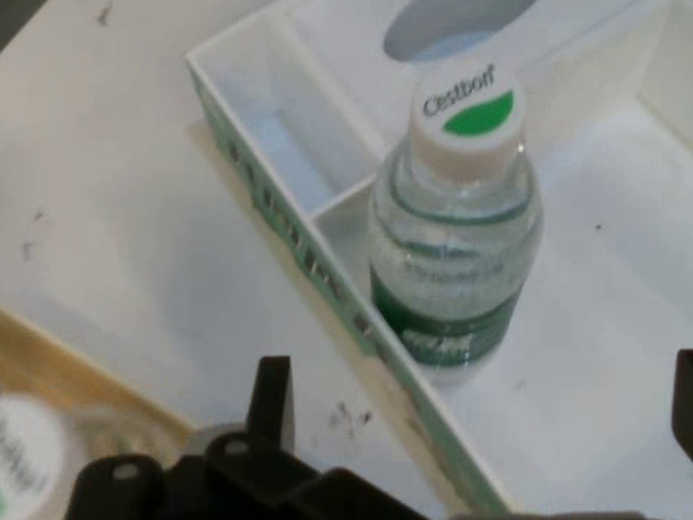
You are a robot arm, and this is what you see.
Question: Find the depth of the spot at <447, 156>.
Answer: 23.6 centimetres.

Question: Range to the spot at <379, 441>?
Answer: 39.2 centimetres.

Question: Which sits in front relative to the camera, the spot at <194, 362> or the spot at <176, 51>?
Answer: The spot at <194, 362>.

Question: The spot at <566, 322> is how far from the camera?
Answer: 40.4 centimetres.

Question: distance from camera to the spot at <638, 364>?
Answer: 39.4 centimetres.

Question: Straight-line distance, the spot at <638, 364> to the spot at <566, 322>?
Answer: 3.6 centimetres.

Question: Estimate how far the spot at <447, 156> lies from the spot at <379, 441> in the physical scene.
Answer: 19.2 centimetres.

